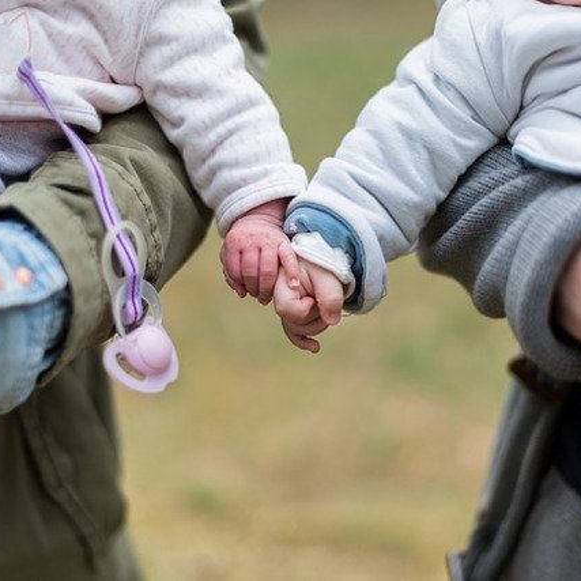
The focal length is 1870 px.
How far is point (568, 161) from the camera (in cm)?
100.7
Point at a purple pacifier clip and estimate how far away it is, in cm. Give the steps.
Location: (150, 336)
Endpoints: (27, 59), (158, 391)
Span in the image = sqrt((158 - 27)^2 + (391 - 59)^2) = 357 px
Actual span ≈ 19.3 cm
Distance from the camera = focal length * actual span / span in the image = 1870 * 19.3 / 357 = 101.1 cm
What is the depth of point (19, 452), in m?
1.244
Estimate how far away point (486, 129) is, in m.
1.072
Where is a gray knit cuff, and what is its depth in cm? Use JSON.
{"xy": [549, 267], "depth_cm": 97.1}
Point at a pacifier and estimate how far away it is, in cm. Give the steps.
Location: (142, 342)
Endpoints: (119, 225), (150, 392)
Span in the image = sqrt((150 - 119)^2 + (392 - 225)^2) = 170 px
Actual span ≈ 9.2 cm
Distance from the camera = focal length * actual span / span in the image = 1870 * 9.2 / 170 = 101.2 cm
